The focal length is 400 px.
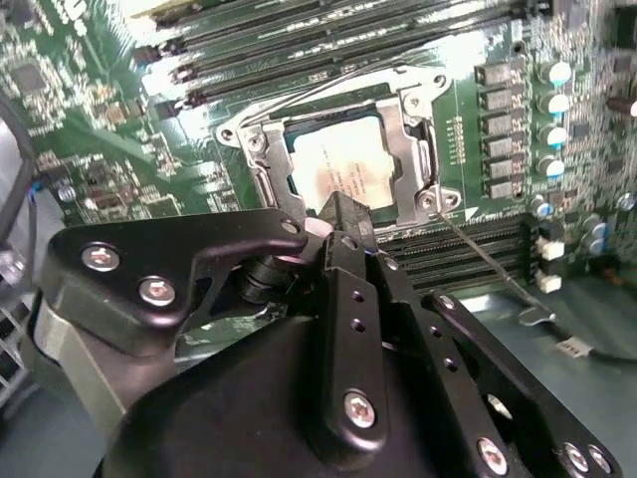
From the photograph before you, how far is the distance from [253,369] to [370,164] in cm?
12.5

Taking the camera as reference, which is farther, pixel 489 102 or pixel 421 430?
pixel 489 102

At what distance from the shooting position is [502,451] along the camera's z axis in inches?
2.70

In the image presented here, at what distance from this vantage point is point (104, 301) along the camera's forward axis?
2.57 inches

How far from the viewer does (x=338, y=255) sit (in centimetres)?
11.6

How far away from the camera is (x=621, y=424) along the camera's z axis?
0.501 ft

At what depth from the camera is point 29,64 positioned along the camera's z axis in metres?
0.166

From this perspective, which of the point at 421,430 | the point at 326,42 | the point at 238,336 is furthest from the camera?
the point at 238,336

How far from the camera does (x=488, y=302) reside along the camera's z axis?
22.2 centimetres

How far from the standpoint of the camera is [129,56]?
0.538 ft

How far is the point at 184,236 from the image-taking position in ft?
0.291

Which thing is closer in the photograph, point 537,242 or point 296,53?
point 296,53

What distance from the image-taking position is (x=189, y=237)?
89mm

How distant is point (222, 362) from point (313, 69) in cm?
13.2

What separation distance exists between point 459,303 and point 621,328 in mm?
116

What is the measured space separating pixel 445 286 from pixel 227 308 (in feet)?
0.481

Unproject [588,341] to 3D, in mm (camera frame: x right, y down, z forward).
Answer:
(127, 49, 183)

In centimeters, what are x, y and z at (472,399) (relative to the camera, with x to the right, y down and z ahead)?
(3.1, 3.3, 7.8)

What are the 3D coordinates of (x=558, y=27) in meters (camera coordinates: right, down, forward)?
(0.097, -0.083, 0.156)

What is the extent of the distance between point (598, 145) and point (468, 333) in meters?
0.131

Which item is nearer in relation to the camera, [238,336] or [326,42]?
[326,42]

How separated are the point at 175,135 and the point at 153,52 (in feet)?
0.119

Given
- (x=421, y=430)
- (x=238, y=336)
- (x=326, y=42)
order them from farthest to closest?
(x=238, y=336) → (x=326, y=42) → (x=421, y=430)
